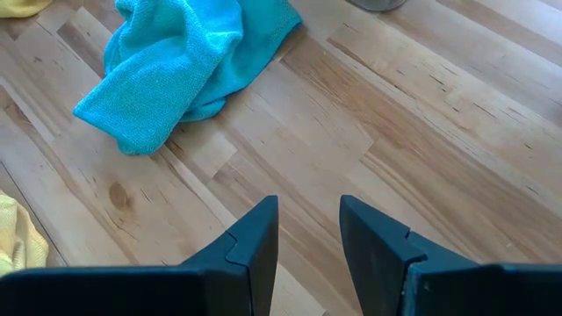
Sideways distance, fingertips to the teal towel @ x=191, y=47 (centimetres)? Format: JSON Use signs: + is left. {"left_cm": 8.9}
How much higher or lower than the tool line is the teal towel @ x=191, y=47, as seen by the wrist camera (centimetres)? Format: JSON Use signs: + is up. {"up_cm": 5.9}
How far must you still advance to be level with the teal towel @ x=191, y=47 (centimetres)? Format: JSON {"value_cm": 15.6}
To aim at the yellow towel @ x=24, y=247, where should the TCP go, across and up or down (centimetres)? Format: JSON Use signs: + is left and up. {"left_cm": 25.1, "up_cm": -11.1}
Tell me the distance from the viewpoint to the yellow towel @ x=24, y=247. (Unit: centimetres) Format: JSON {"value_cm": 25.9}
